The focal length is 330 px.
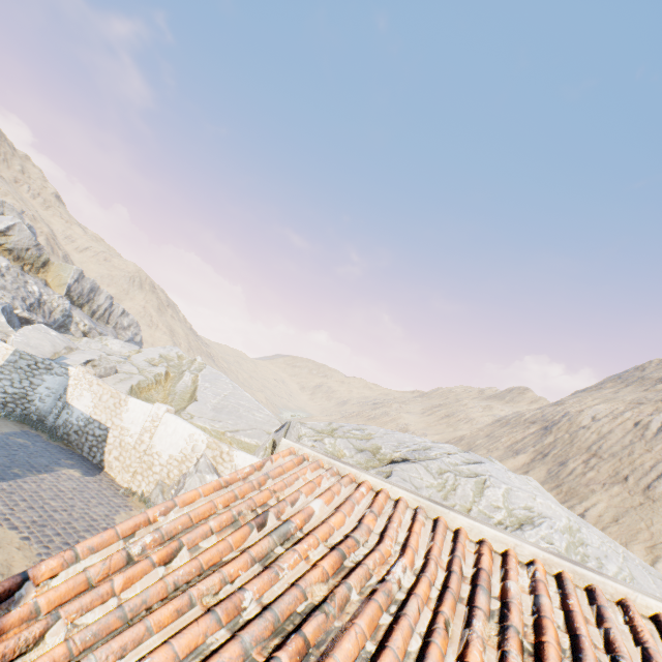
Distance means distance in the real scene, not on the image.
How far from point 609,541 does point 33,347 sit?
31134mm

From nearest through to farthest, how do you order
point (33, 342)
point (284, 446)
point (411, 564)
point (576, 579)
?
point (411, 564) → point (576, 579) → point (284, 446) → point (33, 342)

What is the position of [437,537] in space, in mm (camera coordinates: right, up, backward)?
(848, -1651, -2648)

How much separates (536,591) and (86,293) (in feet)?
148

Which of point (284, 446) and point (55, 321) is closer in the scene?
point (284, 446)

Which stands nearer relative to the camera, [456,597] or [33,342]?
[456,597]

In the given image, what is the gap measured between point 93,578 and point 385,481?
2.46m

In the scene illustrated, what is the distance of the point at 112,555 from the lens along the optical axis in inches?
73.2

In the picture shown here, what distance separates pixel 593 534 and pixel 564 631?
56.0 feet

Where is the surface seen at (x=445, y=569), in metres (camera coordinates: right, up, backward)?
(0.82, -1.71, -2.38)

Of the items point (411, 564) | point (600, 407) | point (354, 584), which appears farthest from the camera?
point (600, 407)

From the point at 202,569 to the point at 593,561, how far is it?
14.7 m

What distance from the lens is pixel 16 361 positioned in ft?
54.0

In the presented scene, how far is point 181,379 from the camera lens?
22.3 meters

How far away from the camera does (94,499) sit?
11.0m

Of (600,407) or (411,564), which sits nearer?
(411,564)

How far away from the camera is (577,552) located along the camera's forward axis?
11242 millimetres

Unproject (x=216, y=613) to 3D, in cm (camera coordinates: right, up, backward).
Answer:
(-56, -139, -163)

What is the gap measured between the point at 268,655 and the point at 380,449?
13151mm

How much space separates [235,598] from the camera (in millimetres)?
1730

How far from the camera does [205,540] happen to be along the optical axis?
2.16 meters

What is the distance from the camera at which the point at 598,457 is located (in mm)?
36406

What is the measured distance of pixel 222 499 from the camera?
2.59 metres
